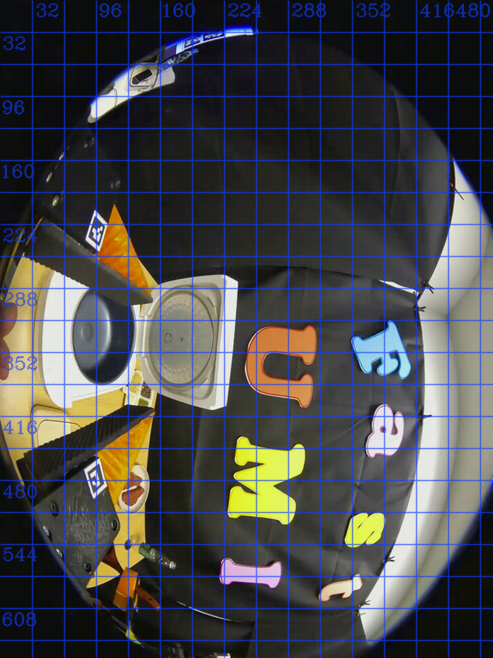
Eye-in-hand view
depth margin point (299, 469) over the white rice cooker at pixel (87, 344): 310 millimetres
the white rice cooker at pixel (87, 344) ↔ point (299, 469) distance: 833 millimetres
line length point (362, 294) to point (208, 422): 895 millimetres
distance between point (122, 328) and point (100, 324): 66 millimetres
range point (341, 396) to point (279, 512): 519 millimetres
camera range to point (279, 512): 589 millimetres
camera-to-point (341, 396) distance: 728 millimetres
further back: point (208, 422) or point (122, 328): point (208, 422)
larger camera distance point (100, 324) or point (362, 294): point (362, 294)
